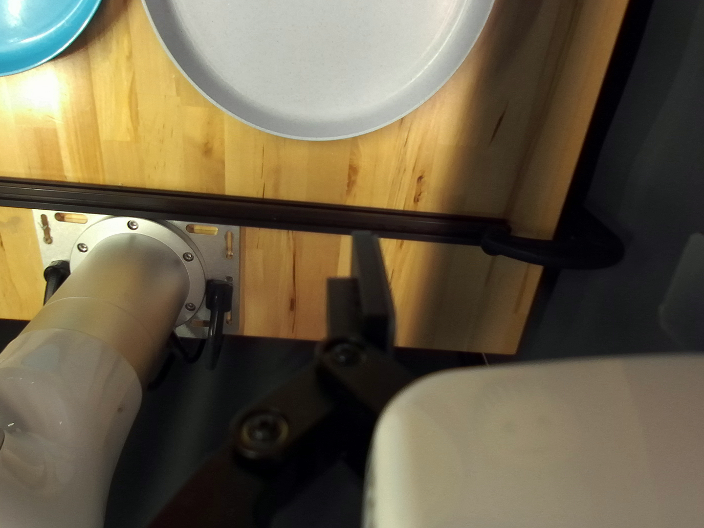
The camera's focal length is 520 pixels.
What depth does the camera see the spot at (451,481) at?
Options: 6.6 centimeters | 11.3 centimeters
6.6 centimeters
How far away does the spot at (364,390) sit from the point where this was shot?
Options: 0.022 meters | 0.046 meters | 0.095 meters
0.095 meters
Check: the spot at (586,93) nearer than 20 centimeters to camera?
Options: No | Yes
No
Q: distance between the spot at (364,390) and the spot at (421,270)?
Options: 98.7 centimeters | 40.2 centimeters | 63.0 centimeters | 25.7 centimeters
40.2 centimeters
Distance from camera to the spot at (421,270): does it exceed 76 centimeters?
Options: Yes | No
No
